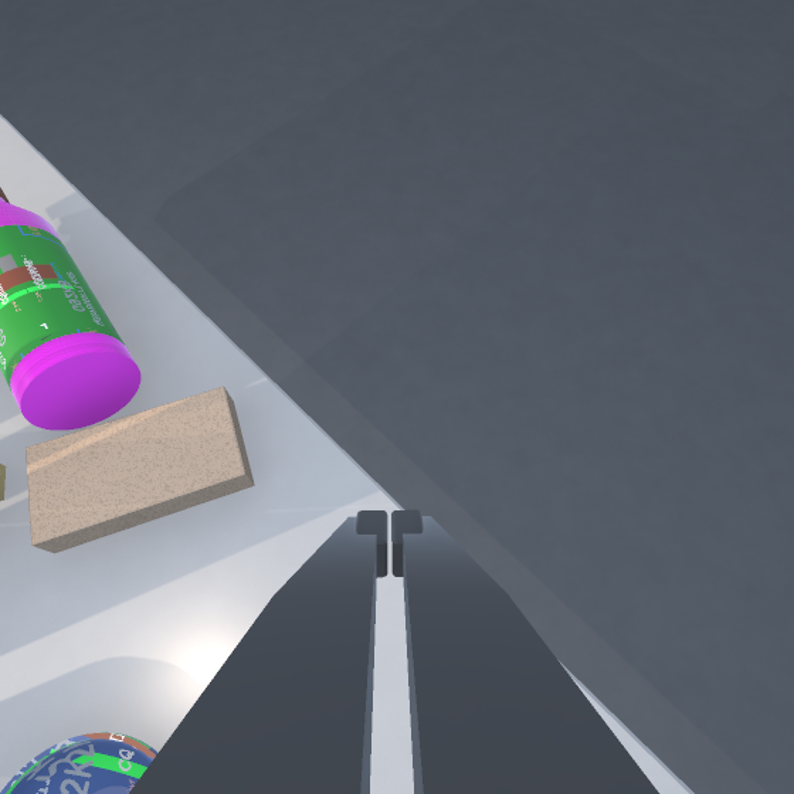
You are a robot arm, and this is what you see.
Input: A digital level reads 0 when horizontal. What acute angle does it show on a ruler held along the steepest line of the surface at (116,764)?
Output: 35 degrees
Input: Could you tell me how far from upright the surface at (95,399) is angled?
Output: 0 degrees
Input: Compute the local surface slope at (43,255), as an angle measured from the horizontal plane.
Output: 43 degrees
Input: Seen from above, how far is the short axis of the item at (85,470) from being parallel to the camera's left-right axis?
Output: 72 degrees
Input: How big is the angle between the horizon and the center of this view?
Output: 63 degrees
